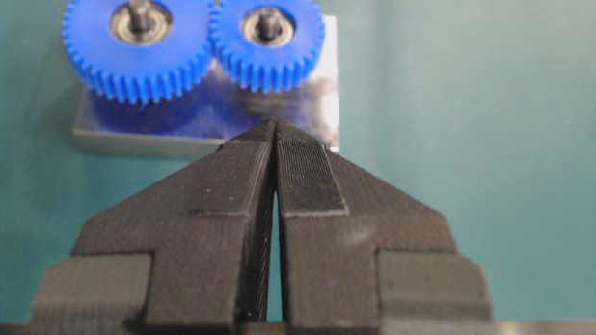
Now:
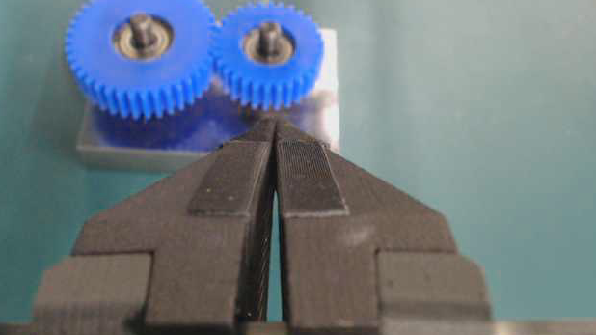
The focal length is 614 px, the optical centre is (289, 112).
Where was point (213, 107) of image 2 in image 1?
[212, 92]
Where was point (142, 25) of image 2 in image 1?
[140, 10]
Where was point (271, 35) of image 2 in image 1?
[271, 21]
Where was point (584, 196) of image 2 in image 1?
[584, 184]
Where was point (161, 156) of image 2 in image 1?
[159, 142]
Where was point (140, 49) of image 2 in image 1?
[138, 34]
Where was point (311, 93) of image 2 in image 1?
[312, 78]
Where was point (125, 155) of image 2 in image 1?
[123, 141]
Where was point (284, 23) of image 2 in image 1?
[284, 5]
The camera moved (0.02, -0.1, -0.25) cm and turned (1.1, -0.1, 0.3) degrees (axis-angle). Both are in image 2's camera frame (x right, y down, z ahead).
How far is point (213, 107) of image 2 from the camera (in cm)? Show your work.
In image 1: (212, 92)
Lens distortion: small
Without the rotation = (212, 92) rotated by (-1.1, 0.1, -0.3) degrees = (213, 104)
Parallax in y = 104 - 107 = -3 px, too small to triangulate
Depth ≈ 35.4 cm
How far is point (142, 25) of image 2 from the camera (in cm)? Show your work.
In image 1: (140, 10)
Lens distortion: small
Without the rotation = (140, 10) rotated by (-1.1, 0.1, -0.3) degrees = (141, 23)
Parallax in y = 23 - 25 = -2 px, too small to triangulate
Depth ≈ 31.9 cm
